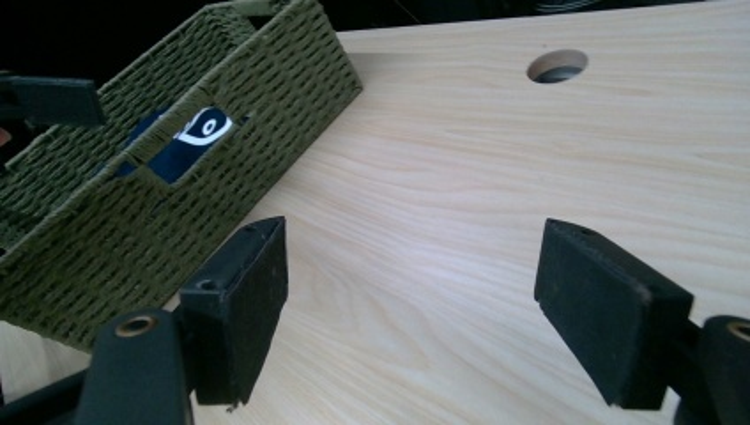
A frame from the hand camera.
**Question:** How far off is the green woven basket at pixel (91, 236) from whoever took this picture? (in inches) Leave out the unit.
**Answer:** 11.9

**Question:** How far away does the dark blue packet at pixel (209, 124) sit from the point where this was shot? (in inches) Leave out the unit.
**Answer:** 17.2

